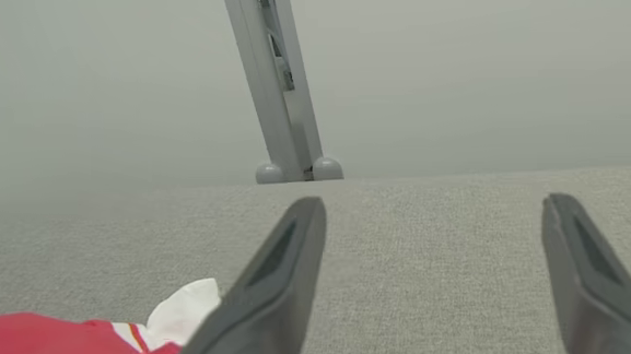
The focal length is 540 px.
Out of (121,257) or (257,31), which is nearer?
(121,257)

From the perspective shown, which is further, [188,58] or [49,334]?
[188,58]

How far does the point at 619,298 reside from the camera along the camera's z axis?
0.073 meters

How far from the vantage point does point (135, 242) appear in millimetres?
404

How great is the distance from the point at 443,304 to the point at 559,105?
44.2 centimetres

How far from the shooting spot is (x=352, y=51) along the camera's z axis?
26.03 inches

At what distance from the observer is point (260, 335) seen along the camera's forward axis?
0.079 m

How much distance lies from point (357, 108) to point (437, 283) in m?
0.433

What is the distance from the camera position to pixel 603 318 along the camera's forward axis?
7.2 cm

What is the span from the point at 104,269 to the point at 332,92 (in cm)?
39.4

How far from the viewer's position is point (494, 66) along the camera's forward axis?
24.40 inches

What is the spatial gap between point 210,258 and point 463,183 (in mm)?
186

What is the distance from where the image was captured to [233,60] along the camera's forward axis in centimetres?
70.0

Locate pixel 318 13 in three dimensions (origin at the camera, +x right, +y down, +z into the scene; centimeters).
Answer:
(0.3, -19.4, 64.8)

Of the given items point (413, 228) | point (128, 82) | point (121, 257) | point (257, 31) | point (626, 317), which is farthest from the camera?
point (128, 82)

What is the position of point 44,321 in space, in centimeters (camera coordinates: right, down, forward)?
(-12.4, 6.7, 27.8)

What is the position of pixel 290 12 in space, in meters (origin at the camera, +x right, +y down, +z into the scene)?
(-0.030, -0.196, 0.657)

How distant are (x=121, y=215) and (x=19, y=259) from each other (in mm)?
71

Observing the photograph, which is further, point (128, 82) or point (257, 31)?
point (128, 82)

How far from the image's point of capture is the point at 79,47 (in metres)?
0.738

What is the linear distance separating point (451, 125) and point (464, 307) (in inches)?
17.20

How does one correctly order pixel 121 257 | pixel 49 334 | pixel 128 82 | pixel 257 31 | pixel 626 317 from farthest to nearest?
pixel 128 82, pixel 257 31, pixel 121 257, pixel 49 334, pixel 626 317

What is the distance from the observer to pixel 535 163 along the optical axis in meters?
0.672
